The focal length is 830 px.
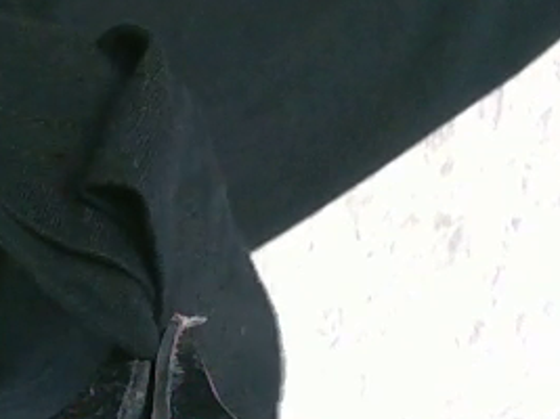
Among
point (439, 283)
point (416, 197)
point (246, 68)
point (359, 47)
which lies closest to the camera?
point (246, 68)

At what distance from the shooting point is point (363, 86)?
0.992 feet

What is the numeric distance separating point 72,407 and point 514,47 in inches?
11.12

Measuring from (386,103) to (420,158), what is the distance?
0.041m

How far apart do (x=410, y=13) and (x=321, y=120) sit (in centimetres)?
5.1

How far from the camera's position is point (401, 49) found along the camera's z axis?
12.09 inches

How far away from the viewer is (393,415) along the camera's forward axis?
38.6 centimetres

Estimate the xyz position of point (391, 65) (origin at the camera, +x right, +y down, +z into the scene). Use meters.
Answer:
(0.039, -0.052, 0.307)

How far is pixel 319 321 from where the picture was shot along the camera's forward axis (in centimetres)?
33.7

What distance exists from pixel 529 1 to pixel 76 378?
9.31 inches

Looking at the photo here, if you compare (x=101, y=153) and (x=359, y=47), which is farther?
(x=359, y=47)

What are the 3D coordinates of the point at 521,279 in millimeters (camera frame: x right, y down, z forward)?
(116, 34, 414)

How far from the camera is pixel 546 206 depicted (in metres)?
0.407

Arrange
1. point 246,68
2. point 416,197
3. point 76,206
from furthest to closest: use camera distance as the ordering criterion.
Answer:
point 416,197
point 246,68
point 76,206

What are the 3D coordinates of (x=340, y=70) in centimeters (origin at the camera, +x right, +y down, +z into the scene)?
(2.1, -4.8, 29.4)

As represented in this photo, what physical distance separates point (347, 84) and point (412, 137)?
0.043 meters

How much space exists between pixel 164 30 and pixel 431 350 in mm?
211

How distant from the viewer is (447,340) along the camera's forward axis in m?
0.394

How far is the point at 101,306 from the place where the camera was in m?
0.134

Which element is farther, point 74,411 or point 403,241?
point 403,241

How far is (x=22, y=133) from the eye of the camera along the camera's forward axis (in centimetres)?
15.0

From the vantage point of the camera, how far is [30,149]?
14.8 cm
